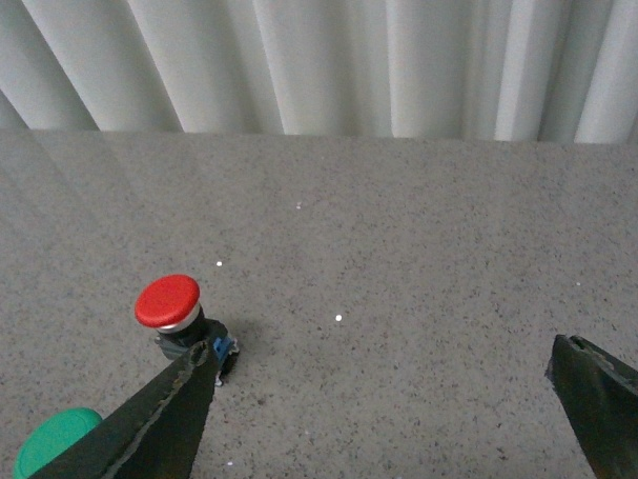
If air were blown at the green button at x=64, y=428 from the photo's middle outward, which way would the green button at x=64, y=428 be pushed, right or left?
left
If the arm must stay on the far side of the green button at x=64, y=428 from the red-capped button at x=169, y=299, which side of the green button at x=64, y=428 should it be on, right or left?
left
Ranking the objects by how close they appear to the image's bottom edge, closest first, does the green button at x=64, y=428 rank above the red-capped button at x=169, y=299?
yes
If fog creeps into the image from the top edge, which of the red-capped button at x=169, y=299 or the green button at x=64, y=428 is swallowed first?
the red-capped button
